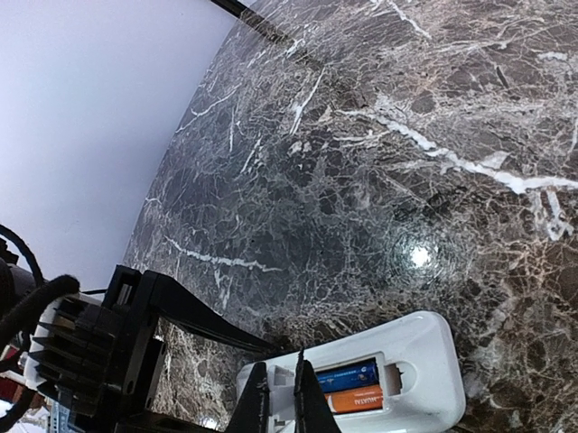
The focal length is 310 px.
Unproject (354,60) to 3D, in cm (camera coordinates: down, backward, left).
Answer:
(-12.5, -22.1, -5.9)

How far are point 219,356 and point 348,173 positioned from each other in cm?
16.8

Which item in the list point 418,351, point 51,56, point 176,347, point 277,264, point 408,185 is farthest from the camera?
point 51,56

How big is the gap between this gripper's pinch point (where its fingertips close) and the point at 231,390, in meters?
0.132

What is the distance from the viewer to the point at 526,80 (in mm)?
107

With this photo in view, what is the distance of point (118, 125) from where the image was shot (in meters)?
0.612

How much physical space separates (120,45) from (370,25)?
2.016 ft

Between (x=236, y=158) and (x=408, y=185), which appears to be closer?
(x=408, y=185)

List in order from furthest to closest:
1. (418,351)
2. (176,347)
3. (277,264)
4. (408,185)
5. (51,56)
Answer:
(51,56)
(176,347)
(277,264)
(408,185)
(418,351)

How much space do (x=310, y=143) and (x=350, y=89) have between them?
0.170 feet

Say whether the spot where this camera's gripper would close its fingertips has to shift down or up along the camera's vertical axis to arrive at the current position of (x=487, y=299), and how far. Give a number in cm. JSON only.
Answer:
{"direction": "up", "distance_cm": 1.9}

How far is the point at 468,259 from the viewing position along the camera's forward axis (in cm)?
11.2

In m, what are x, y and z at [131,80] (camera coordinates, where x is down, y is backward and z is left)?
(-0.313, -0.605, 0.342)

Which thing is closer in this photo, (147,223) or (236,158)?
(236,158)

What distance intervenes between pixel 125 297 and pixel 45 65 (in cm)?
67.1

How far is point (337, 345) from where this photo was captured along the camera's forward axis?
12.8 cm

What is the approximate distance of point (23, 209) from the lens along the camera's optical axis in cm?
53.3

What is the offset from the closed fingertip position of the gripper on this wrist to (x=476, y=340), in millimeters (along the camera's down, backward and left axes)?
(-4, -4, -76)

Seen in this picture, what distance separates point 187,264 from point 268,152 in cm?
15.5

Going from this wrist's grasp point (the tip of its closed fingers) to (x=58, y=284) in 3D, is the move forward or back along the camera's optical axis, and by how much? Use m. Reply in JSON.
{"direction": "back", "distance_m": 0.017}

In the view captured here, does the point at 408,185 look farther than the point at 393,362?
Yes

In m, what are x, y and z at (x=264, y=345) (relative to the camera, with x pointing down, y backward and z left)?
(0.076, -0.173, 0.010)

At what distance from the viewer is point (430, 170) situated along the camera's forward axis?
14.1cm

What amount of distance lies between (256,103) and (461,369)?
0.321 metres

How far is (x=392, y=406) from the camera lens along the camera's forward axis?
0.094 m

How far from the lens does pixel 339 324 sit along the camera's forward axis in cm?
15.3

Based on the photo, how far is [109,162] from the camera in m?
0.618
